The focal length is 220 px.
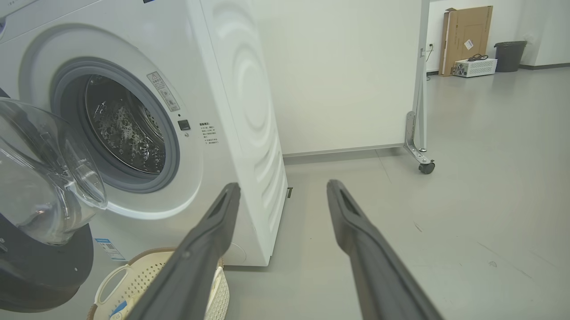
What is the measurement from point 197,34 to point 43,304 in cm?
48.8

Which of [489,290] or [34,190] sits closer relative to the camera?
[34,190]

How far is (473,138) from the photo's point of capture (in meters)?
1.157

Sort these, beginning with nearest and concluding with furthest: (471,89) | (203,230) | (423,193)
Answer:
(203,230) < (423,193) < (471,89)

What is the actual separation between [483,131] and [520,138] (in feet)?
0.537

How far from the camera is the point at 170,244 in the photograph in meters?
0.658

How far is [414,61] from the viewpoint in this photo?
92.1 cm

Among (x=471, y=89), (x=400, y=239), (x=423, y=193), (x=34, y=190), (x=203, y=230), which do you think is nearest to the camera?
(x=203, y=230)

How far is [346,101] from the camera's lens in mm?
1027

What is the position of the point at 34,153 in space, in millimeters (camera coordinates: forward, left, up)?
(344, 407, 8)

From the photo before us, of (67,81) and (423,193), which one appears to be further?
(423,193)

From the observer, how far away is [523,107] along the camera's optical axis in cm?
138.9

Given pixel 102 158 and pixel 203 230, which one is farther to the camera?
pixel 102 158

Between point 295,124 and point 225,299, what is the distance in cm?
79.0

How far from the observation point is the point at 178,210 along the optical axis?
588 millimetres

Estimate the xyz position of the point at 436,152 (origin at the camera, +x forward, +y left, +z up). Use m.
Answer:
(1.096, -0.760, 0.030)

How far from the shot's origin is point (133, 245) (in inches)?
27.31

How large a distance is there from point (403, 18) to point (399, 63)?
0.165 m

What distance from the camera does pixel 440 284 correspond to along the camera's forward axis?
0.546m

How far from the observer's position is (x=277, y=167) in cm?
82.9

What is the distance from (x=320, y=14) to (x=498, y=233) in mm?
969

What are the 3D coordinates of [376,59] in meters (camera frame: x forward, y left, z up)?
(0.932, -0.391, 0.420)

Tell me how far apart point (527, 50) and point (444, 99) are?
1.518 meters
